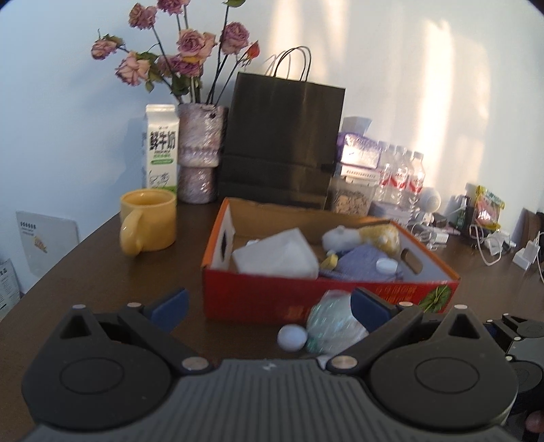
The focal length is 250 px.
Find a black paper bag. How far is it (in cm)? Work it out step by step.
Location: (282, 128)
Edges: (226, 132), (335, 149)
Size in pixels = √((335 - 226)² + (149 - 132)²) = 110 px
Actual size ≈ 25.1 cm
Distance = focal length × actual size / size in pixels = 250 × 25.1 / 110 = 57.0 cm
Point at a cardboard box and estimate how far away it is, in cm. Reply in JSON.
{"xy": [233, 296], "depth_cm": 24.3}
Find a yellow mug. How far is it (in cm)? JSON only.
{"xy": [148, 210], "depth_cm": 34.0}
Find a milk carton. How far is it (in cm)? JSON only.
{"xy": [161, 131], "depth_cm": 47.7}
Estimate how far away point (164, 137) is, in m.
0.488
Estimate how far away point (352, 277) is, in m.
0.321
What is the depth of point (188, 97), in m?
0.508
